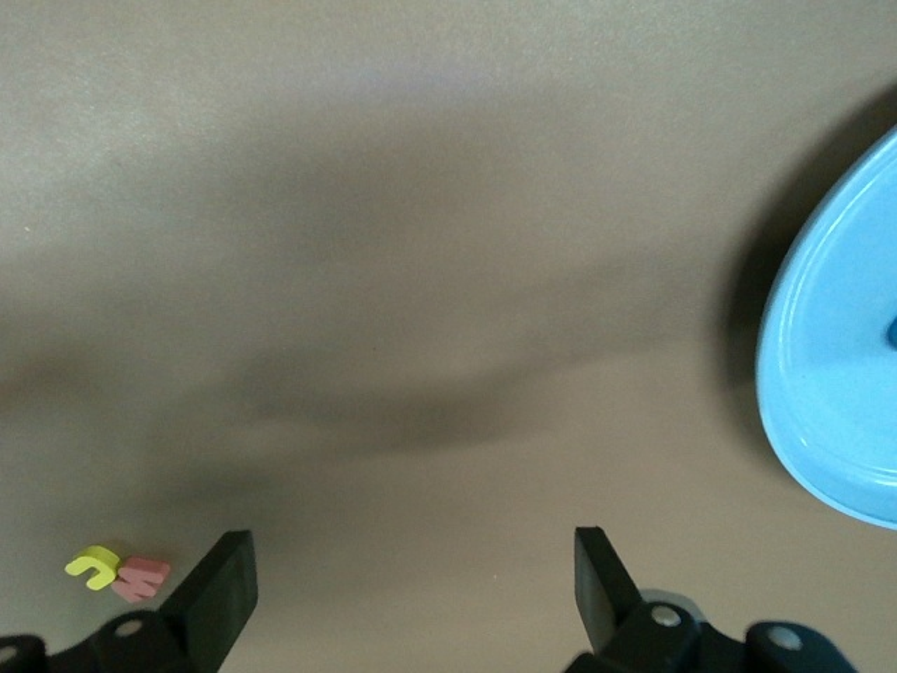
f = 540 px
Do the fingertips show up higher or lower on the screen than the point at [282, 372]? lower
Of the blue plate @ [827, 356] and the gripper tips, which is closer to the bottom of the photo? the gripper tips
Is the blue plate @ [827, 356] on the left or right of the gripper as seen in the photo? right
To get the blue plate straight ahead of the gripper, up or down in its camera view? up
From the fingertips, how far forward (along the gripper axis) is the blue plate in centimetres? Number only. 5.3
